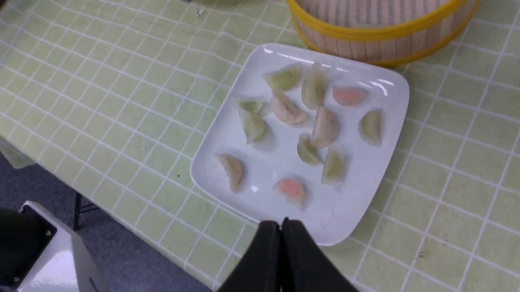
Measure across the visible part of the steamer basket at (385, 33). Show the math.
True size ≈ 20.6 cm
Opposite edges: (298, 33), (458, 33)
Size in the image = 458 − 298 = 160 px
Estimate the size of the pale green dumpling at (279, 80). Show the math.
True size ≈ 4.9 cm
Opposite edges: (267, 85), (300, 73)
Size in the image = √((300 − 267)² + (85 − 73)²) = 35 px
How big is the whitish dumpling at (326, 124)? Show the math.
True size ≈ 4.9 cm
Opposite edges: (322, 147), (330, 110)
Size in the image = √((330 − 322)² + (147 − 110)²) = 38 px
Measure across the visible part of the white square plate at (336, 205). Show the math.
True size ≈ 24.1 cm
Opposite edges: (222, 105), (385, 170)
Size in the image = √((385 − 222)² + (170 − 105)²) = 175 px
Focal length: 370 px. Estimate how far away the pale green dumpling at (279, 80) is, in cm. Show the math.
Distance from the camera = focal length × true size ÷ size in the image = 370 × 4.9 ÷ 35 = 51.8 cm
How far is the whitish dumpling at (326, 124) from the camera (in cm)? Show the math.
Distance from the camera = focal length × true size ÷ size in the image = 370 × 4.9 ÷ 38 = 47.7 cm
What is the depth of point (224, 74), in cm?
56.7
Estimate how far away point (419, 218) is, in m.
0.41
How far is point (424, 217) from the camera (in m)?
0.41
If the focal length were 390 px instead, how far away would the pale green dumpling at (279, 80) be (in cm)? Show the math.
Distance from the camera = focal length × true size ÷ size in the image = 390 × 4.9 ÷ 35 = 54.6 cm
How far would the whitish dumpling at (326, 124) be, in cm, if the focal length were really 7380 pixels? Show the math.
Distance from the camera = focal length × true size ÷ size in the image = 7380 × 4.9 ÷ 38 = 951.6 cm
